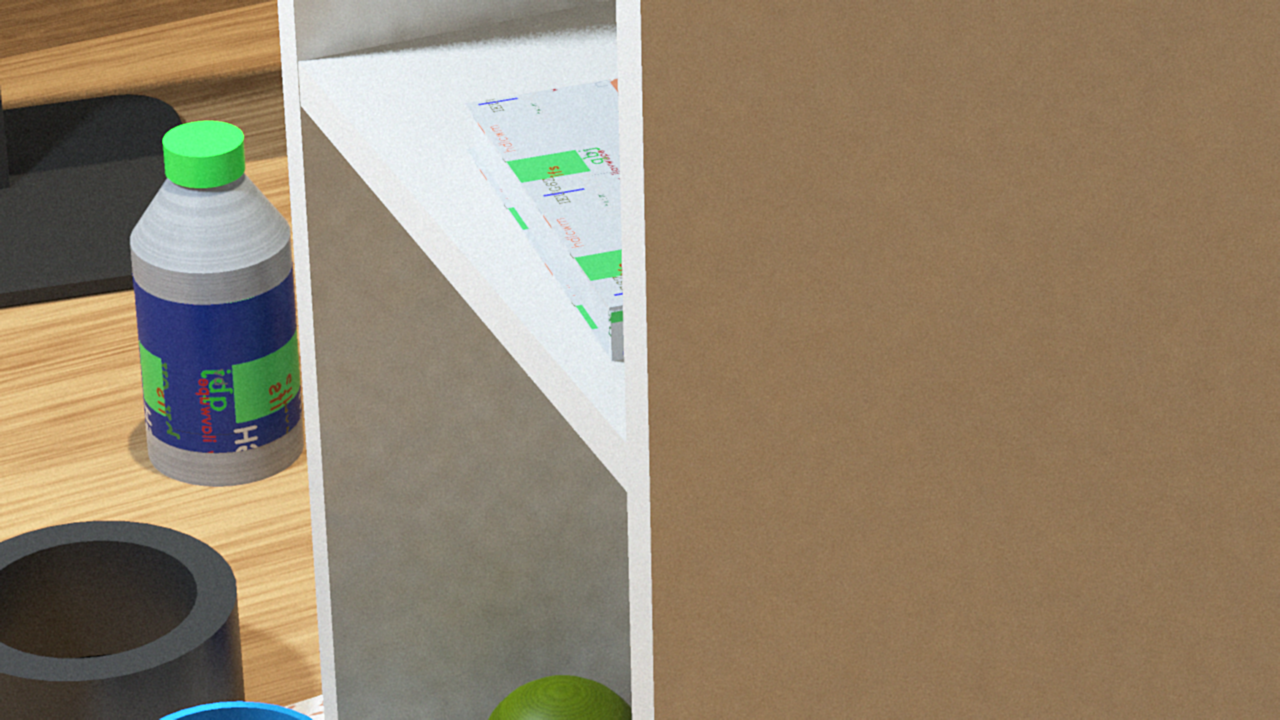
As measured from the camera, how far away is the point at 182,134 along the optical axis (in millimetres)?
1623

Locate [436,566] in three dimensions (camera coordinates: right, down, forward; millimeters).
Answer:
(-67, 68, 1428)

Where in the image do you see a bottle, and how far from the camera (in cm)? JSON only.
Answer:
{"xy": [216, 317], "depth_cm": 162.2}

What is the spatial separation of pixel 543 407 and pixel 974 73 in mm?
357

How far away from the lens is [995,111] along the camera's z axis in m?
1.098

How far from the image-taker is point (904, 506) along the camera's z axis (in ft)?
3.752

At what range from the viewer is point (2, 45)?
4177 millimetres

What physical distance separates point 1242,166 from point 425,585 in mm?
391

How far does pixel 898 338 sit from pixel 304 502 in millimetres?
567

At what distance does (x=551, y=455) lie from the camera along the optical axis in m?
1.426

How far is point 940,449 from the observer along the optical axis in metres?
1.140

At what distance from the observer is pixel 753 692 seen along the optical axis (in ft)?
3.778

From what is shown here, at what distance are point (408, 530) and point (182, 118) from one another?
1.844 feet

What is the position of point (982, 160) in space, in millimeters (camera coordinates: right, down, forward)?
(87, -51, 1103)

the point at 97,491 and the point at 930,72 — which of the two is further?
the point at 97,491

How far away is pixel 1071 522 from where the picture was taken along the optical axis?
46.05 inches

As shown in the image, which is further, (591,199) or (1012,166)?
(591,199)

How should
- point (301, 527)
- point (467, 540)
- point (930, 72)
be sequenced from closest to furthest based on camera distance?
point (930, 72), point (467, 540), point (301, 527)
